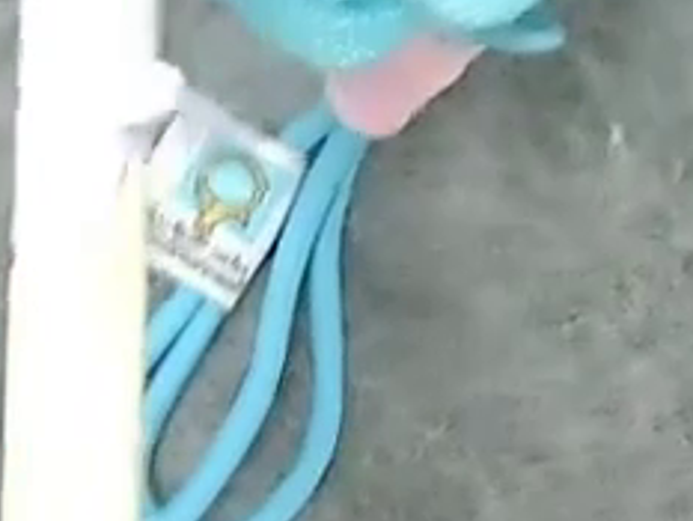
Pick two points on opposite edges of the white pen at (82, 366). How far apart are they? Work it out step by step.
Real size ~ 1.3 cm
Opposite edges: (7, 364), (141, 369)
Size in the image = sqrt((141 - 7)**2 + (369 - 364)**2) = 134 px
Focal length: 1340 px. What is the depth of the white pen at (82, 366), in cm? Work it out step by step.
Distance = focal length * real size / size in the image = 1340 * 1.3 / 134 = 13.0 cm
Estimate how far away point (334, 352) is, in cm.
25.0
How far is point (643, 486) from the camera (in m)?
0.268
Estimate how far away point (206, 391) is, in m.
0.250
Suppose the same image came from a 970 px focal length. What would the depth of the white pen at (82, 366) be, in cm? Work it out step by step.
Distance = focal length * real size / size in the image = 970 * 1.3 / 134 = 9.4 cm
